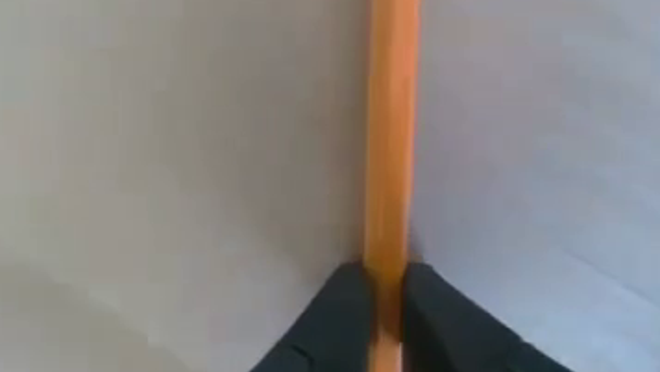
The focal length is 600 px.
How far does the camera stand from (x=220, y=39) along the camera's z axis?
0.086 metres

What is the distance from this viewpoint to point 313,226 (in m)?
0.094

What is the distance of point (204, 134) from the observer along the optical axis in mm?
90

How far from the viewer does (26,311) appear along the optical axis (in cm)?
9.8

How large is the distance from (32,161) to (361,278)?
2.13 inches

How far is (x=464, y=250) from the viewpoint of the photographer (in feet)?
0.314

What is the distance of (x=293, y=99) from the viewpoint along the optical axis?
0.289ft

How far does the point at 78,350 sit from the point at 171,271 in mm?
23

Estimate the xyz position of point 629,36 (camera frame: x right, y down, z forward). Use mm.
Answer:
(43, -22, 86)

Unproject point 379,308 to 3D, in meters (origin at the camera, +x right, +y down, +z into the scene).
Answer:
(0.008, 0.020, 0.098)

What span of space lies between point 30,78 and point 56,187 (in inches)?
0.66

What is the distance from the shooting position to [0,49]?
0.280ft

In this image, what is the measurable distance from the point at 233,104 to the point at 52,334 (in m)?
0.050

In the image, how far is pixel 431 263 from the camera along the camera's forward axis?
96mm

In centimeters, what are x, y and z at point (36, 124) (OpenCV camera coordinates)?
(-4.4, -0.9, 8.9)

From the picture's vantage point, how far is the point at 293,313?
99mm

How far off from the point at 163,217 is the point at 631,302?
0.256ft

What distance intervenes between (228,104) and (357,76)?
0.064 feet
